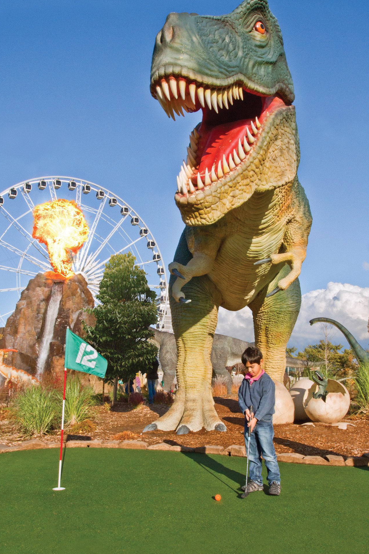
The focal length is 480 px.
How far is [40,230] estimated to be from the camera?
24691 mm

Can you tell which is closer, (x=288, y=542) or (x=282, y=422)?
(x=288, y=542)

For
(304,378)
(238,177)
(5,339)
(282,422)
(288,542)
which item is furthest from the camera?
(5,339)

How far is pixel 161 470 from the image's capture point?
13.1 ft

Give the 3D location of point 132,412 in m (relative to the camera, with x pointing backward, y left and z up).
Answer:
(-8.97, 0.97, -2.56)

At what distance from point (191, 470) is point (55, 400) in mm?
4231

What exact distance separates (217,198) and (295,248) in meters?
1.90

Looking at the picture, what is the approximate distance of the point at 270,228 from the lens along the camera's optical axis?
4602mm

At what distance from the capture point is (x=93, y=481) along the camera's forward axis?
3648 millimetres

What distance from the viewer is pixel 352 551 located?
2334 millimetres

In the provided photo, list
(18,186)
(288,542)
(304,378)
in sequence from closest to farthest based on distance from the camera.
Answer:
(288,542), (304,378), (18,186)

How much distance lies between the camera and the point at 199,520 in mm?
2726

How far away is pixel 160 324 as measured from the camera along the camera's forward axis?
97.0ft

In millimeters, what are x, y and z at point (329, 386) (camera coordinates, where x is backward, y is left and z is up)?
(-6330, -1927, -1448)

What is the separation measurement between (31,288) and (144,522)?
63.1ft

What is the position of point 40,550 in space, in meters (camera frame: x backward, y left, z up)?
(-2.33, 0.71, -1.34)

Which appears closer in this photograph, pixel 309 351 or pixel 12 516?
pixel 12 516

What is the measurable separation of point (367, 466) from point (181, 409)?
232 cm

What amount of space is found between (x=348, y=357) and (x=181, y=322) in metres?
15.5

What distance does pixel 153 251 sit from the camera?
96.4ft

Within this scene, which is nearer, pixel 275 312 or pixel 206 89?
pixel 206 89

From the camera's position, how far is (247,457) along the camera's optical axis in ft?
11.0

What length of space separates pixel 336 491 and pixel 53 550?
200cm
